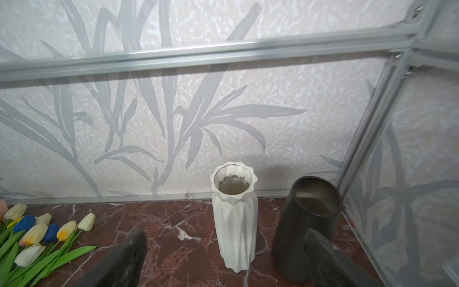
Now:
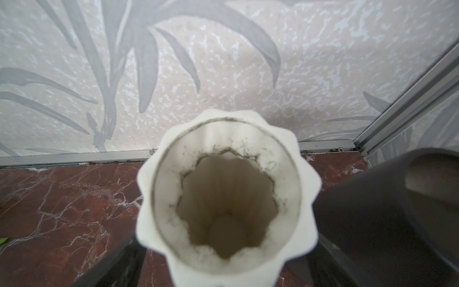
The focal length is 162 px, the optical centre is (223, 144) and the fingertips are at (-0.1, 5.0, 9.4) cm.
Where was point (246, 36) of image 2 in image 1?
[245, 130]
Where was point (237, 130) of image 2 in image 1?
[237, 168]
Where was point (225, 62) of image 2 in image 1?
[235, 141]
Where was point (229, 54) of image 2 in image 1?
[237, 137]
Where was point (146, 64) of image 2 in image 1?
[195, 143]
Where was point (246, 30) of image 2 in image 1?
[245, 127]
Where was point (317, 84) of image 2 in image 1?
[289, 151]
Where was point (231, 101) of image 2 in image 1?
[239, 161]
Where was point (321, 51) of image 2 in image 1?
[285, 135]
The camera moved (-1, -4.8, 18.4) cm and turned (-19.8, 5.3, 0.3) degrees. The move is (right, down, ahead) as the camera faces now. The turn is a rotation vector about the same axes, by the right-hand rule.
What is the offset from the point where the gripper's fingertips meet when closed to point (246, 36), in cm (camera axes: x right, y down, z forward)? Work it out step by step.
In image 1: (245, 130)
Lens distortion: small, but non-square pixels can throw off triangulation
Estimated depth ≈ 20.5 cm
Right of the camera ≈ 2.9 cm
Down from the camera ≈ -12.9 cm
From the fingertips = (right, down, depth) - fingertips = (2.9, -12.9, 20.5) - (-0.1, 5.0, 9.4) = (3.0, -17.9, 11.1) cm
Would the fingertips close on that exact spot? no
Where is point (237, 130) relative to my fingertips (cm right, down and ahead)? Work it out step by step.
In image 1: (237, 168)
Lens distortion: small, but non-square pixels can throw off triangulation
Estimated depth ≈ 8.2 cm
Right of the camera = (x - centre x) × depth / focal length = (237 - 223) × 8.2 / 162 = 0.7 cm
Down from the camera = (y - centre y) × depth / focal length = (130 - 144) × 8.2 / 162 = -0.7 cm
From the fingertips = (right, down, depth) - fingertips = (0.7, -0.7, 8.2) - (-0.1, 5.0, 9.4) = (0.8, -5.7, -1.2) cm
Would the fingertips close on that exact spot? no
